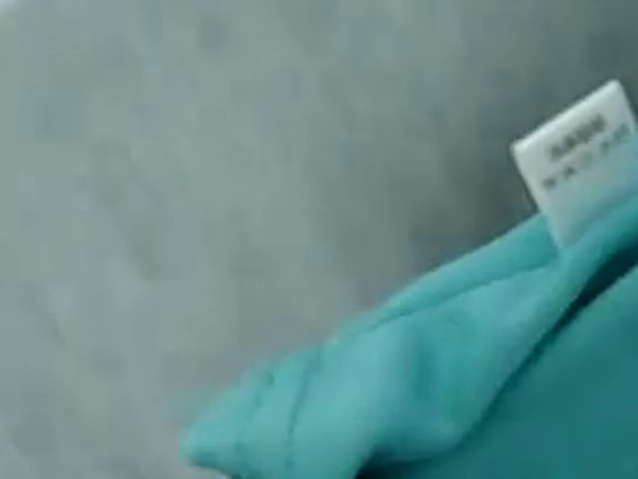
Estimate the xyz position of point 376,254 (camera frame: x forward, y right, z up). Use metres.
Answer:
(0.229, 0.013, -0.004)

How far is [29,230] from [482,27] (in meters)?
0.114

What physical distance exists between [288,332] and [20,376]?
63 millimetres

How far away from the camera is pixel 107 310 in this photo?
0.764 ft

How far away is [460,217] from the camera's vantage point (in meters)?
0.227

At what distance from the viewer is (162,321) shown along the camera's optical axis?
0.231m

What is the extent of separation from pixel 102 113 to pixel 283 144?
0.044 m

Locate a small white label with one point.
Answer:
(577, 155)

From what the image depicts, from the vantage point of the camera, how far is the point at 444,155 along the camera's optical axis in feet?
0.747

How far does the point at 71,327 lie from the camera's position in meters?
0.233

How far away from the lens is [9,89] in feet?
0.804

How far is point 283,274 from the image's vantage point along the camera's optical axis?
9.04 inches

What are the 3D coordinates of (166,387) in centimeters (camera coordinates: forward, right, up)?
(22.9, -3.5, -3.4)

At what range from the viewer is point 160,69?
23.9 cm

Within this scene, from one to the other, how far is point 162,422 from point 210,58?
0.278 ft
